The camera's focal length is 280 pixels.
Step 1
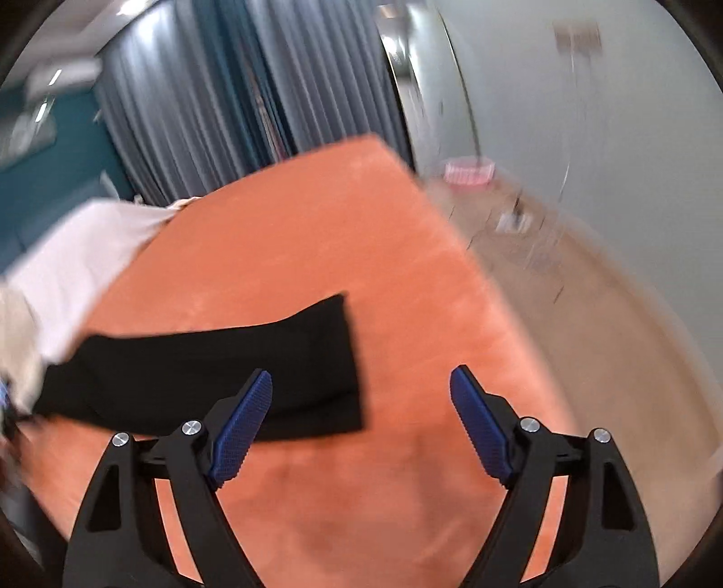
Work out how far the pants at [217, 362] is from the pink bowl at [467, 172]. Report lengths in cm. 165.0
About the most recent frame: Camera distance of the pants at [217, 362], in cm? 22.9
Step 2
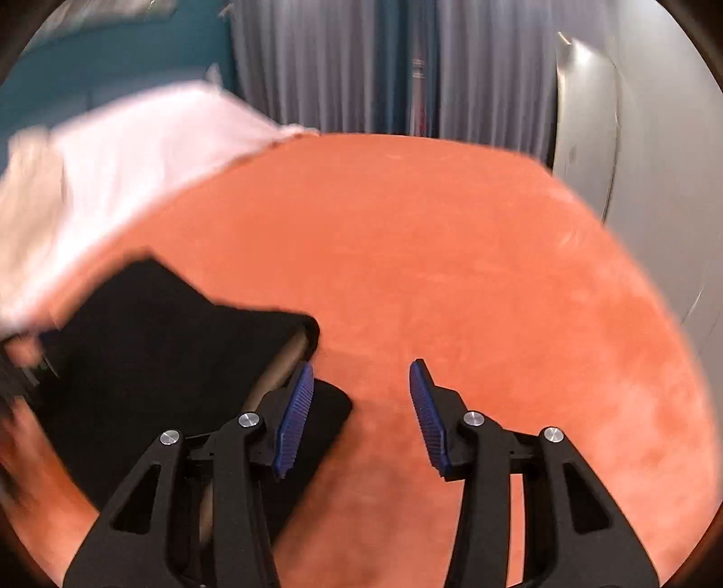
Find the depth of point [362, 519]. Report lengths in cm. 10.6
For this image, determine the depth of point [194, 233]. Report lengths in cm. 37.4
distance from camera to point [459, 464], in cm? 6.3
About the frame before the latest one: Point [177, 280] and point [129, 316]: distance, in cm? 13.0
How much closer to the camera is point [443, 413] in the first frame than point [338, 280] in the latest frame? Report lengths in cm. 12.1
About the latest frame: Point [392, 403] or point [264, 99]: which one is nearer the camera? point [392, 403]
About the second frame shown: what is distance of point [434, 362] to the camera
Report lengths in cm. 18.5
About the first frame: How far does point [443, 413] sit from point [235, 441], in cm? 11.4
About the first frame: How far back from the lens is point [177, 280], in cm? 43.0
